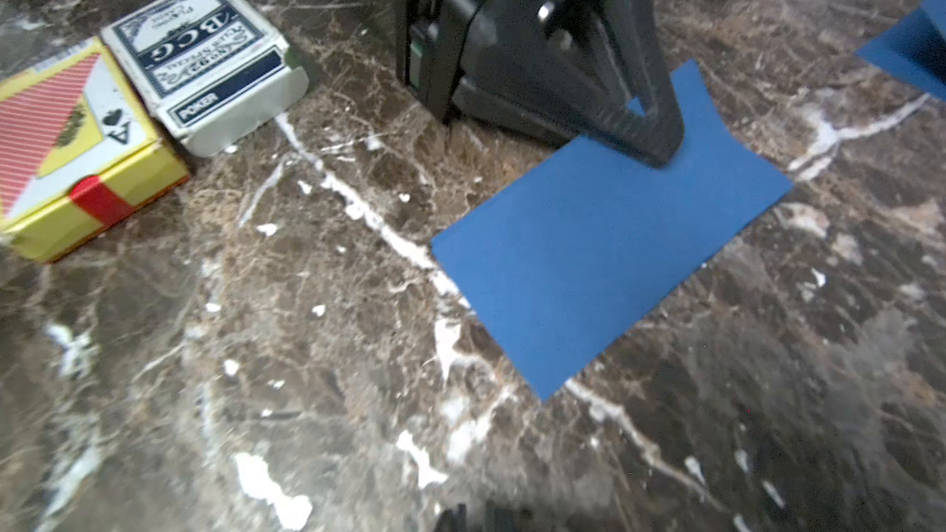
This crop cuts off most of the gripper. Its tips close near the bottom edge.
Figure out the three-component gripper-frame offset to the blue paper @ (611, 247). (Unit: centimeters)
4.7 cm to the right, then 4.4 cm up, then 6.4 cm forward
